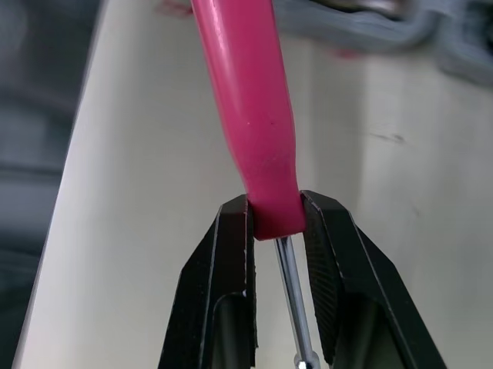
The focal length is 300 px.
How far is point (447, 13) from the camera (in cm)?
12.9
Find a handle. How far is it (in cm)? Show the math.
Pixel: (239, 32)
Opposite edges: (222, 121), (290, 107)
Size in the image = sqrt((290 - 222)**2 + (121 - 107)**2) = 69 px
Physical size ~ 1.9 cm
Depth = focal length * physical size / size in the image = 300 * 1.9 / 69 = 8.3 cm
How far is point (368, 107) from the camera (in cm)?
14.3
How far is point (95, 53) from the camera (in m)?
0.14
